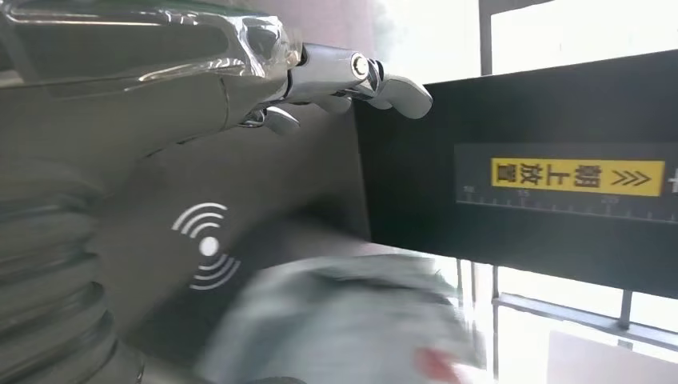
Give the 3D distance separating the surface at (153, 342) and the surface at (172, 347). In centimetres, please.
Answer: 1.1
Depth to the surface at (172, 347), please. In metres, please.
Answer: 0.178
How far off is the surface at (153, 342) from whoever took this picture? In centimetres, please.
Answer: 17.0
